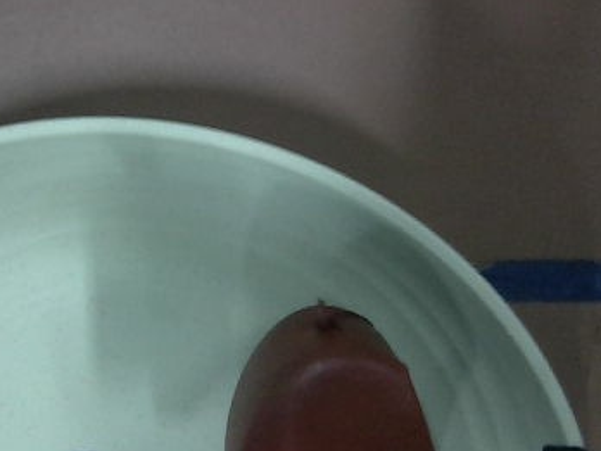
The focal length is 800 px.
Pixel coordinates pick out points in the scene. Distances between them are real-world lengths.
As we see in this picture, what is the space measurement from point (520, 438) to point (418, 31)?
0.089m

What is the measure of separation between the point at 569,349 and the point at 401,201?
0.171 ft

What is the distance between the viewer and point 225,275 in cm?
17.6

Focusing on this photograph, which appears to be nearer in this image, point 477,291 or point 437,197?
point 477,291

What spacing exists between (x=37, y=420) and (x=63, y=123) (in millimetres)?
76

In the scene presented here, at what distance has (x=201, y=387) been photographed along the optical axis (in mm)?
184

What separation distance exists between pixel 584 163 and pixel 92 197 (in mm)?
107

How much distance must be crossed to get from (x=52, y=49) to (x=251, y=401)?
0.085m

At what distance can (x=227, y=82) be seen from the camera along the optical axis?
0.172 metres

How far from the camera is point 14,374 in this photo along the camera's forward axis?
0.181 m

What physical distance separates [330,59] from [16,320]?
3.58 inches

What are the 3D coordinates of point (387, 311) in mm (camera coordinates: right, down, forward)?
(19, 19, 175)

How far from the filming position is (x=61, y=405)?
0.184 meters

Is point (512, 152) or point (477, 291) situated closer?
point (477, 291)

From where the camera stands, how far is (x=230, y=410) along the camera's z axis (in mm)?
179

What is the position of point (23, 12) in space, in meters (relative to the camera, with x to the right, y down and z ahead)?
(-0.059, -0.046, 0.167)

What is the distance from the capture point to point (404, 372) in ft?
0.508

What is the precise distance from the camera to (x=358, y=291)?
0.174 meters

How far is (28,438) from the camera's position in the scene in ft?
0.608

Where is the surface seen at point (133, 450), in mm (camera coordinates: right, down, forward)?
(-39, 52, 187)

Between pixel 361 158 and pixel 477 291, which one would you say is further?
pixel 361 158
